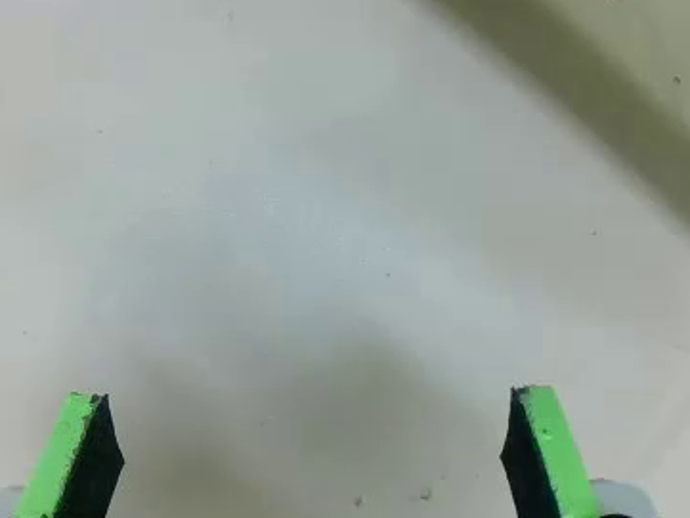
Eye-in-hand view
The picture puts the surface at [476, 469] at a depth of 25.8 centimeters.
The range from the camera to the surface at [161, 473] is 23.5 centimeters.
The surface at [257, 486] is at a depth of 24.2 centimeters.
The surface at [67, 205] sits 23.1 centimeters from the camera.
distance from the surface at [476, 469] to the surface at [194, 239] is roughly 13.9 centimeters
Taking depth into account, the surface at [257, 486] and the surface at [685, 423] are 18.7 centimeters apart.
